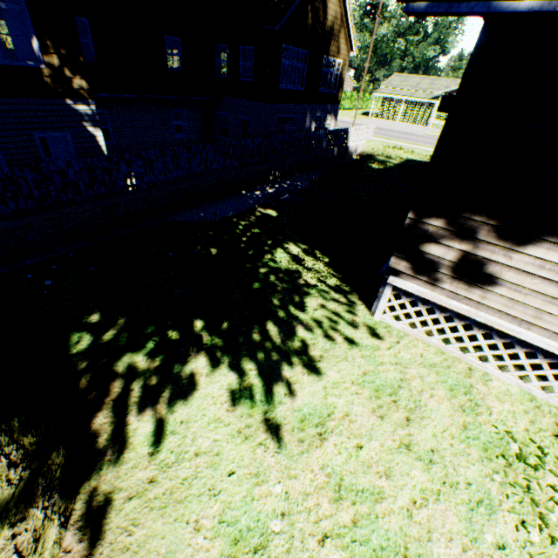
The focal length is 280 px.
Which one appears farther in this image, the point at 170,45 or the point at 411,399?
the point at 170,45

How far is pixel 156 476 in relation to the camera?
314cm

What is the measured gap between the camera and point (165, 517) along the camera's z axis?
2861 mm

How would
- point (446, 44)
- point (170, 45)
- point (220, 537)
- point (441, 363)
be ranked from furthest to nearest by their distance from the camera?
point (446, 44) → point (170, 45) → point (441, 363) → point (220, 537)

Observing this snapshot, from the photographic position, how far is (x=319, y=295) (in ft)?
20.1

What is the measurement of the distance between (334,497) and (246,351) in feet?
7.53

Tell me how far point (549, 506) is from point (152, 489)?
453cm

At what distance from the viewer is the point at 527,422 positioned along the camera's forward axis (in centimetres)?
414

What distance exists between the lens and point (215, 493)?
3062mm

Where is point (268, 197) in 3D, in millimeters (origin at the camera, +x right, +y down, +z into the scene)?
(-405, -3296, 11281)

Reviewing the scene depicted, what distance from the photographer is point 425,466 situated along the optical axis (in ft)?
11.5

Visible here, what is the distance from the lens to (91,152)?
10336mm

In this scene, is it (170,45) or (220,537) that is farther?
(170,45)

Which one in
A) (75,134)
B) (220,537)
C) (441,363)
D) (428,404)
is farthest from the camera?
(75,134)

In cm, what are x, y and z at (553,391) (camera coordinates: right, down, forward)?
(457, 188, 465)

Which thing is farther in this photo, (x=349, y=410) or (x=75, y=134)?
(x=75, y=134)

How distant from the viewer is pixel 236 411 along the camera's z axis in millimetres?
3830

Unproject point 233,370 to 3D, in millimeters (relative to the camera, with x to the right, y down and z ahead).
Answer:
(-714, 1435, 4352)

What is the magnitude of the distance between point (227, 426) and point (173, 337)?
178 centimetres

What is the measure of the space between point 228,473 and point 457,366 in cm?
412

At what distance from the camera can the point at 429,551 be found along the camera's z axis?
9.36 ft

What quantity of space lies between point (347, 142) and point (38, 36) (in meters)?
19.1

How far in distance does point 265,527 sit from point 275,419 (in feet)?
3.71
